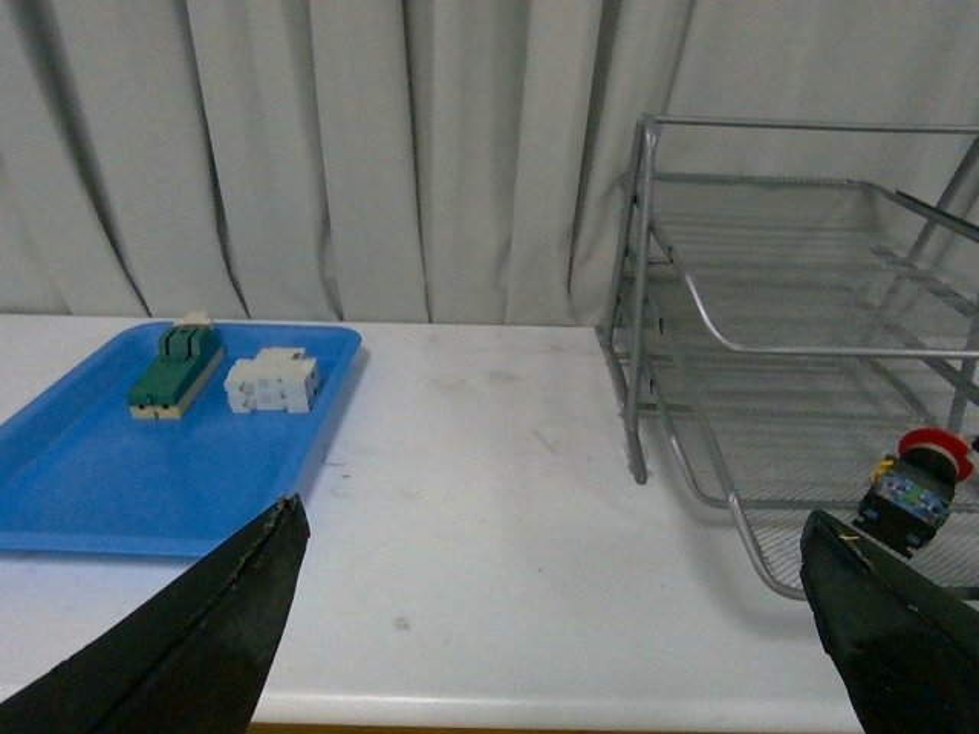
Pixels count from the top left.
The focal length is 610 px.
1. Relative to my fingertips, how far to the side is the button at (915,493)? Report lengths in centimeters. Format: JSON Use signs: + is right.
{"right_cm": 21.3}
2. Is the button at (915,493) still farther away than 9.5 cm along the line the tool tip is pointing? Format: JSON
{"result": true}
